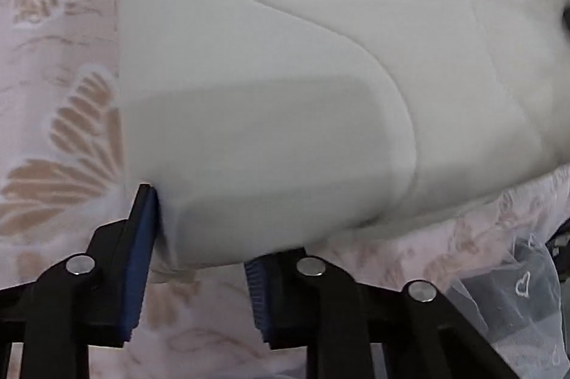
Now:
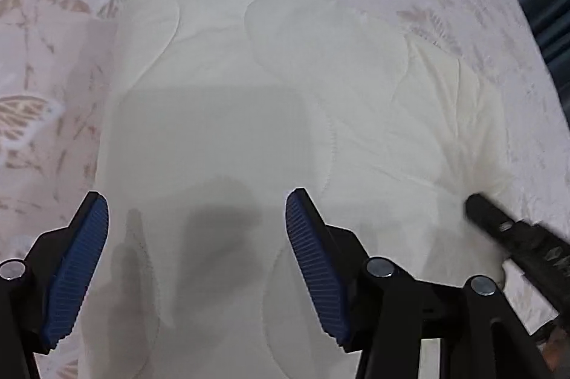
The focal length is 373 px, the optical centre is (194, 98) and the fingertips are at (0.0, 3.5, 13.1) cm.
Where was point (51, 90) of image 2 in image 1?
out of view
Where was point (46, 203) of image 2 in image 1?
[108, 35]
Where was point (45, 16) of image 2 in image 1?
out of view
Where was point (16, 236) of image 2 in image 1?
[82, 64]
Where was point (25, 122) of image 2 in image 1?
out of view
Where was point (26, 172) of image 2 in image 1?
[86, 15]
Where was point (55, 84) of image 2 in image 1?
out of view
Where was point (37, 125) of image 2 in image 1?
out of view
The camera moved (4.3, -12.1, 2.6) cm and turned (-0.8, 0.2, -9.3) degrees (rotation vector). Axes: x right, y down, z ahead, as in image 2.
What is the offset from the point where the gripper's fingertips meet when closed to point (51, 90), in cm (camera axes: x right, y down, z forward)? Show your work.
Same point in image 1: out of view, so can't triangulate
Depth by eye ≈ 25.4 cm
Right of the camera ≈ -10.3 cm
Down from the camera ≈ -0.6 cm
From the fingertips = (right, down, depth) - fingertips = (-10.3, -0.6, 25.4) - (0.0, 3.5, 13.1) = (-10.3, -4.1, 12.3) cm
Would the fingertips close on that exact spot? no
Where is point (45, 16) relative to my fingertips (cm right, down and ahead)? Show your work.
Same point in image 1: out of view, so can't triangulate
Depth by eye ≈ 28.1 cm
Right of the camera ≈ -12.2 cm
Down from the camera ≈ -6.7 cm
From the fingertips = (right, down, depth) - fingertips = (-12.2, -6.7, 28.1) - (0.0, 3.5, 13.1) = (-12.2, -10.2, 15.0) cm
Would the fingertips close on that exact spot? no
